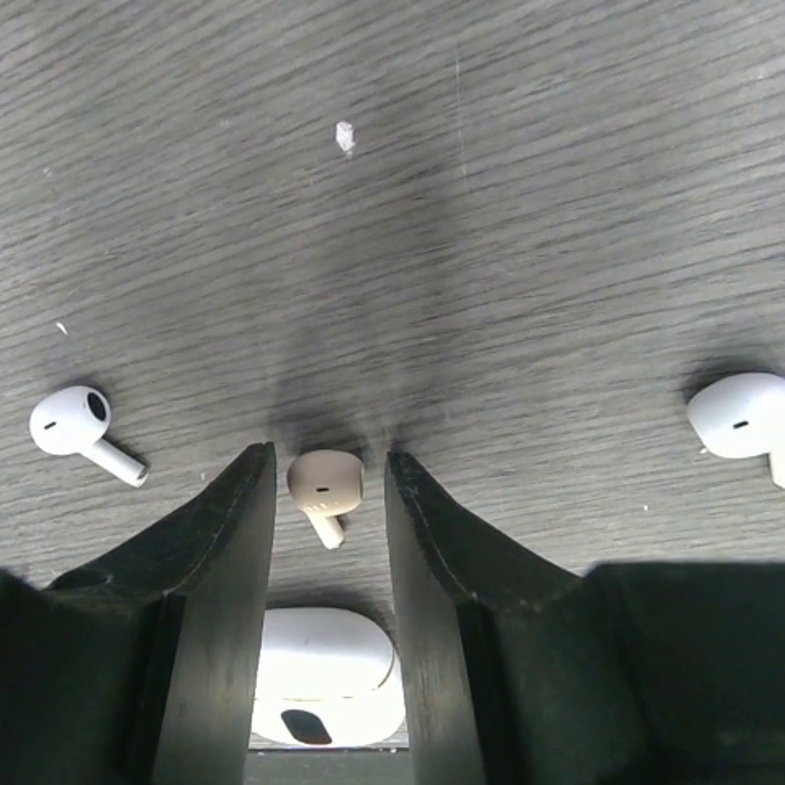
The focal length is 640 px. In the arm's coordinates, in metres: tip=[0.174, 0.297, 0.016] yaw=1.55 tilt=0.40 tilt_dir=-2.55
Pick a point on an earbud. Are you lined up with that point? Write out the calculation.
Earbud: pixel (749, 416)
Where the gripper would land: (327, 468)
Offset right in the image ≈ 0.079 m
Offset up in the image ≈ 0.032 m
Image right, in the arm's axes = (cos(yaw), sin(yaw)) = (cos(1.55), sin(1.55)) = (0.021, 1.000)
Image up, in the arm's axes = (-sin(yaw), cos(yaw)) = (-1.000, 0.021)
Move = offset right × image right + offset up × image up = 0.079 × (0.021, 1.000) + 0.032 × (-1.000, 0.021) = (-0.030, 0.080) m
Goal = tip + move = (0.174, 0.297) + (-0.030, 0.080) = (0.144, 0.377) m
Distance to move = √((-0.030)² + 0.080²) = 0.085 m
Lined up (within 0.02 m)? 0.085 ≥ 0.02, so no
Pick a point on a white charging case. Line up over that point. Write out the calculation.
White charging case: pixel (327, 671)
Where the gripper would land: (327, 468)
Offset right in the image ≈ 0.004 m
Offset up in the image ≈ -0.054 m
Image right, in the arm's axes = (cos(yaw), sin(yaw)) = (cos(1.55), sin(1.55)) = (0.021, 1.000)
Image up, in the arm's axes = (-sin(yaw), cos(yaw)) = (-1.000, 0.021)
Move = offset right × image right + offset up × image up = 0.004 × (0.021, 1.000) + (-0.054) × (-1.000, 0.021) = (0.054, 0.003) m
Goal = tip + move = (0.174, 0.297) + (0.054, 0.003) = (0.228, 0.300) m
Distance to move = √(0.054² + 0.003²) = 0.054 m
Lined up before the move (within 0.02 m)? 0.054 ≥ 0.02, so no
